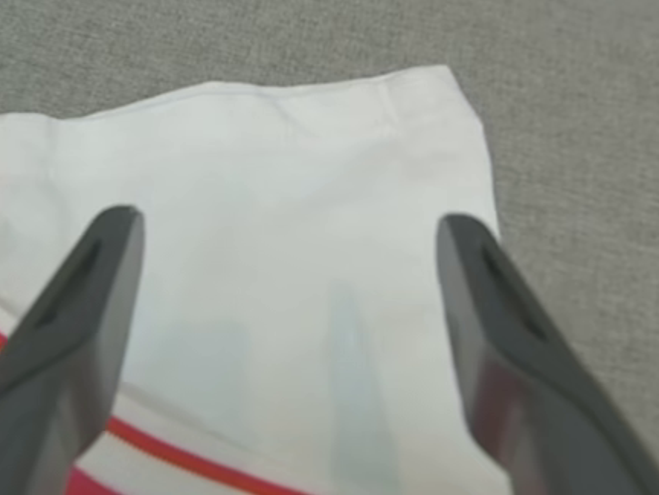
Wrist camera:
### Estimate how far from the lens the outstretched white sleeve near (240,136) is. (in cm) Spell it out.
Nineteen centimetres.

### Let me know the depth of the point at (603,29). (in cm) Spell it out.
Twenty-three centimetres.

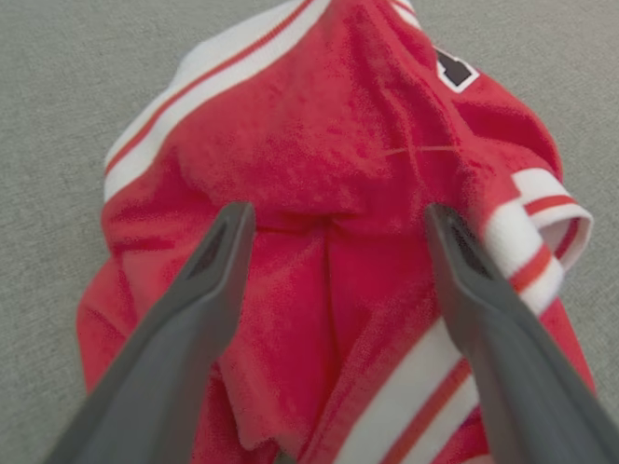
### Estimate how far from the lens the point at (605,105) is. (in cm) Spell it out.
Twenty-nine centimetres.

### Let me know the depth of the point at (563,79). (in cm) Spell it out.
Thirty centimetres.

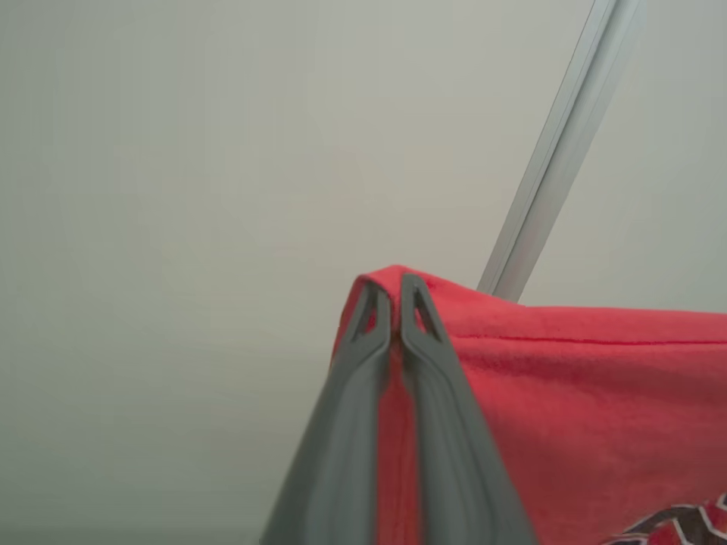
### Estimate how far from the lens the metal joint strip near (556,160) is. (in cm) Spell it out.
Forty-four centimetres.

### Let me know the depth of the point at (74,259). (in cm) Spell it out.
Forty centimetres.

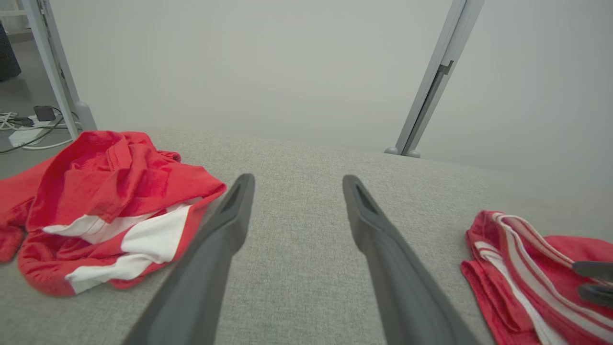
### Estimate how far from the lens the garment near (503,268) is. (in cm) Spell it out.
Twenty centimetres.

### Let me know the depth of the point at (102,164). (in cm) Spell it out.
Twenty-two centimetres.

